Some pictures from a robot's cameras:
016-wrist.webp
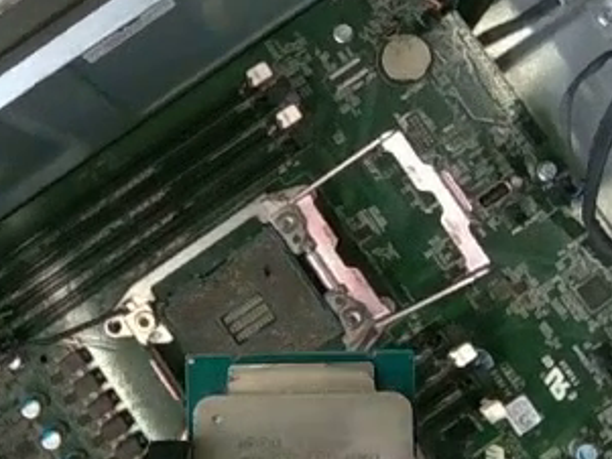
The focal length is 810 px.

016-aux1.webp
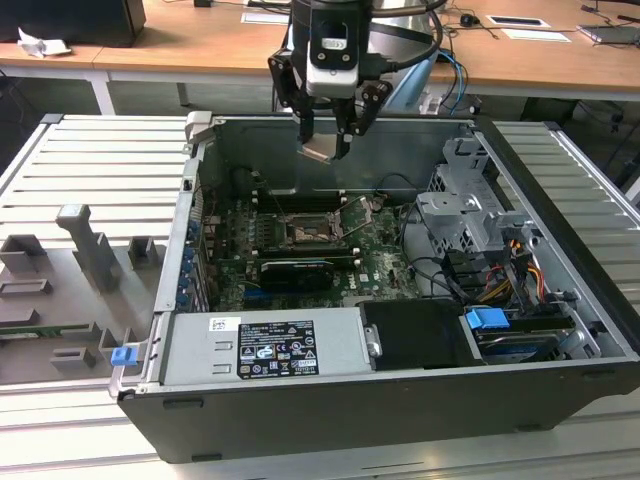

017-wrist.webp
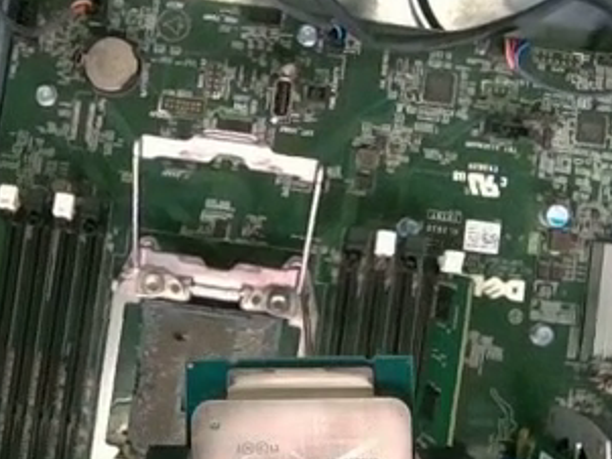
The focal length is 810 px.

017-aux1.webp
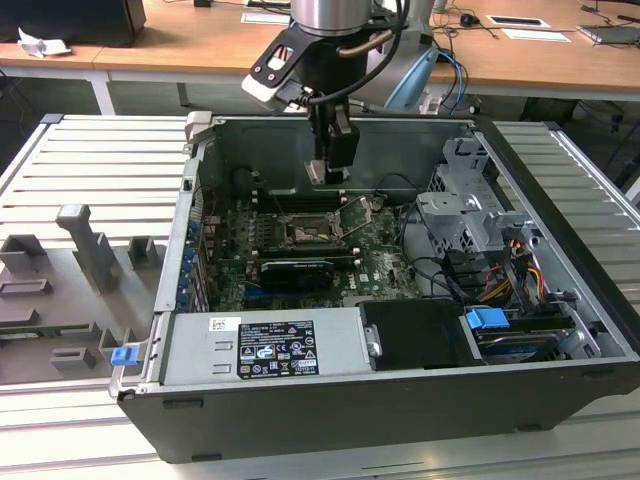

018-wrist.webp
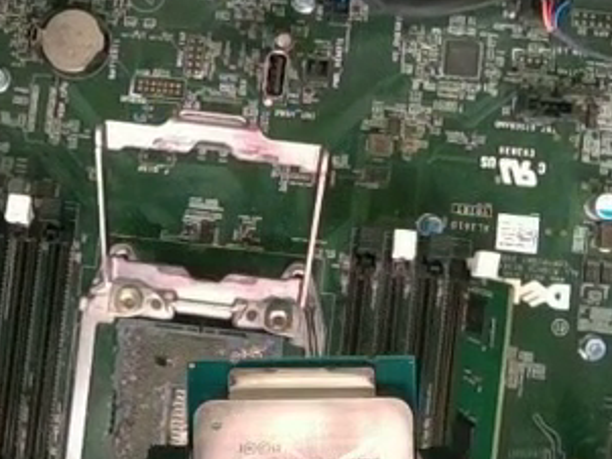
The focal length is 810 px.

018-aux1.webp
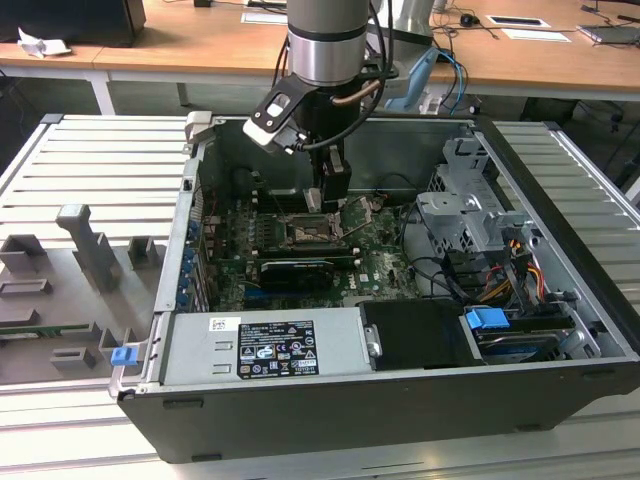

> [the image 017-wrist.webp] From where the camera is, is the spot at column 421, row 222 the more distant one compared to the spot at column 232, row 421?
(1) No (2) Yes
2
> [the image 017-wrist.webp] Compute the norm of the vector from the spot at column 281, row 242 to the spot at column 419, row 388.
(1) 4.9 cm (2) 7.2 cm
2
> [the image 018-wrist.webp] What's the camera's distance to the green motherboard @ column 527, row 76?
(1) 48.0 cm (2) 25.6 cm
2
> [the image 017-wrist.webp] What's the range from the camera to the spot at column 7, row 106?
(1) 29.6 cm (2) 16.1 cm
1
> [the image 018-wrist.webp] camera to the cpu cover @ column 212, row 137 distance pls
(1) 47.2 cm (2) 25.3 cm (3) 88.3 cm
2
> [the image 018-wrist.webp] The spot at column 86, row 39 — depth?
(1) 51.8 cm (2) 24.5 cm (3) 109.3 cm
2
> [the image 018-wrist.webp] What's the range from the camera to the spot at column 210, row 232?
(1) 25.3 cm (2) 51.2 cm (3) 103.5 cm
1
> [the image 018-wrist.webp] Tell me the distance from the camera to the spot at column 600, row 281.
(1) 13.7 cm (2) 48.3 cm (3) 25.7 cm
3
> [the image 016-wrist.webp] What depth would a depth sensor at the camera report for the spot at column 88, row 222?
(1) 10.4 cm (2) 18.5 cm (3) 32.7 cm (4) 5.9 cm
3
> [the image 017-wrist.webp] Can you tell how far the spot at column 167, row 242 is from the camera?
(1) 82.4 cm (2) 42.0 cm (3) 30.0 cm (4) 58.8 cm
3
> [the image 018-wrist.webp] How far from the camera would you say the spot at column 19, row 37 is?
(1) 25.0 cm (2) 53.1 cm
1
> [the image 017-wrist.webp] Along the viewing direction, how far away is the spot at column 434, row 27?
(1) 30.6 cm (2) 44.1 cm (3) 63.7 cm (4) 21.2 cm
1
